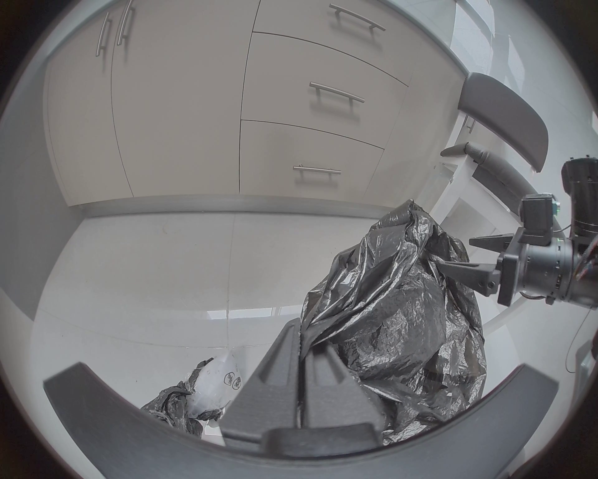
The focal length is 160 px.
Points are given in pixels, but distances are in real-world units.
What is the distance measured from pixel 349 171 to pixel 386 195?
0.233m

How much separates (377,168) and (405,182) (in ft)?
0.582

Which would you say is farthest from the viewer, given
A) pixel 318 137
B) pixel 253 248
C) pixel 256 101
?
pixel 253 248

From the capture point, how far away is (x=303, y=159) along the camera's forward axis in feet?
1.465

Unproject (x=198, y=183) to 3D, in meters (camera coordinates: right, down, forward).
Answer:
(-0.303, -0.169, 0.422)

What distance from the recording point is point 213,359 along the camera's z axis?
213 mm

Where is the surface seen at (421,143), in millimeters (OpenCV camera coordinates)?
(460, -361, 455)

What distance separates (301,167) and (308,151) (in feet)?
0.176

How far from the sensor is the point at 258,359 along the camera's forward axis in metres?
0.279

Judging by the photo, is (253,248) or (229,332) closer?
(229,332)

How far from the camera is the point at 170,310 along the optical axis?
297mm

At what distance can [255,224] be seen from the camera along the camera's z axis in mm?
568

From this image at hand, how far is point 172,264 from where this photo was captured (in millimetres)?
379

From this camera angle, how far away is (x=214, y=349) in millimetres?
272

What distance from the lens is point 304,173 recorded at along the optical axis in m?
0.480

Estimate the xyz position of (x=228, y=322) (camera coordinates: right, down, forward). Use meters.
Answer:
(-0.159, 0.186, 0.318)

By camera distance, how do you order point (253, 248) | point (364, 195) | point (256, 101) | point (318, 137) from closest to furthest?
point (256, 101) < point (318, 137) < point (253, 248) < point (364, 195)

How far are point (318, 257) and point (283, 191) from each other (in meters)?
0.243

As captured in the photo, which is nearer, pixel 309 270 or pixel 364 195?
pixel 309 270

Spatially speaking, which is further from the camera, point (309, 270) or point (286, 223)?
point (286, 223)

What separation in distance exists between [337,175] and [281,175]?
18.7 cm

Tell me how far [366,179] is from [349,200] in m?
0.104

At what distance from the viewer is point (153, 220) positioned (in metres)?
0.471
